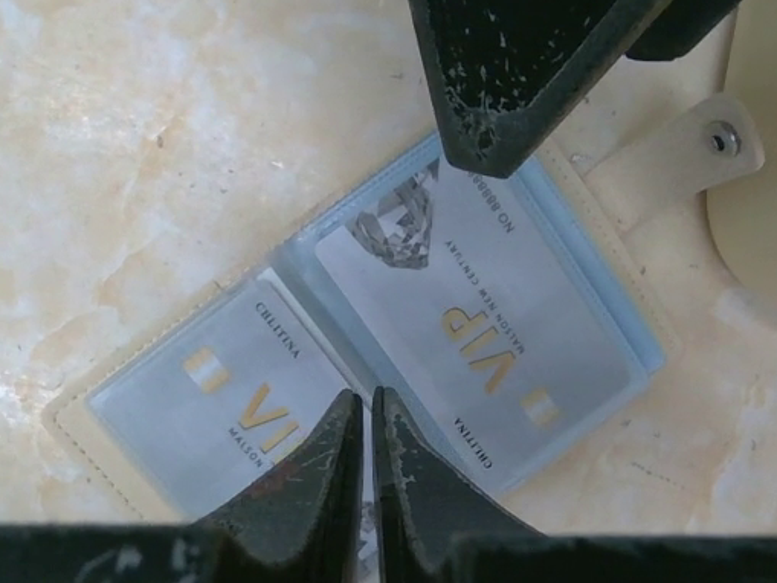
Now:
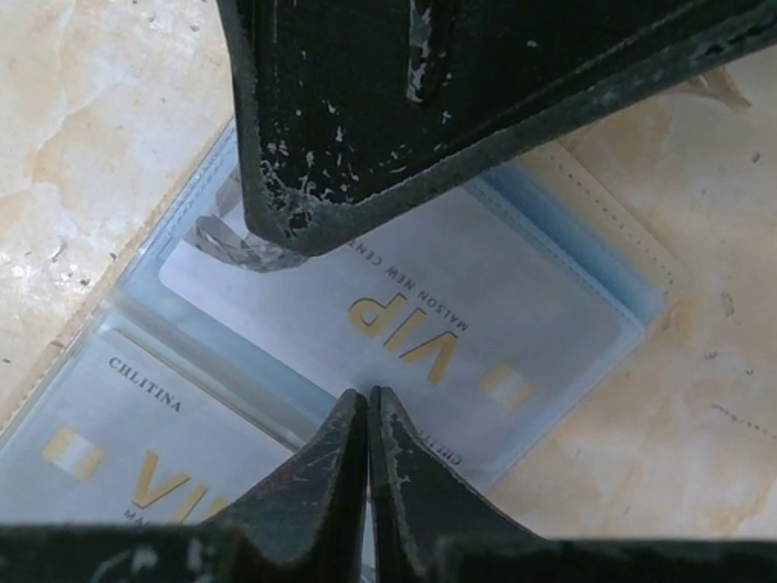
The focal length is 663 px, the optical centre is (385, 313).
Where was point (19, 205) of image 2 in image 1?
[87, 323]
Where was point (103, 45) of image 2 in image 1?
[156, 204]
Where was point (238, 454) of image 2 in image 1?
hidden
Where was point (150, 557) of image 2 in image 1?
on the gripper
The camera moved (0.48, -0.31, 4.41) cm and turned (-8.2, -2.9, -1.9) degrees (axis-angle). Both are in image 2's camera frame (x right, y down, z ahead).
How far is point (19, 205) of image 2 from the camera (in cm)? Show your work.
Same point in image 1: (87, 323)
Lens distortion: small
Corrected for the turn = (87, 323) rotated by (8.2, 2.9, 1.9) degrees = (125, 219)
Parallax in x = 125 - 19 = 106 px
Pixels from centre = 125 - 385 = -260 px
Depth = (focal length * move right - pixels from centre * move ahead) / parallax = (663 * 0.48 - (-260) * 4.41) / 106 = (318.24 - (-1146.6)) / 106 = 1464.84 / 106 = 13.8 cm
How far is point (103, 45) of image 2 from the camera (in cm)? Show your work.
Same point in image 1: (156, 204)
Lens distortion: small
Corrected for the turn = (156, 204) rotated by (8.2, 2.9, 1.9) degrees = (191, 99)
Parallax in x = 191 - 103 = 88 px
Pixels from centre = 191 - 385 = -194 px
Depth = (focal length * move right - pixels from centre * move ahead) / parallax = (663 * 0.48 - (-194) * 4.41) / 88 = (318.24 - (-855.54)) / 88 = 1173.78 / 88 = 13.3 cm
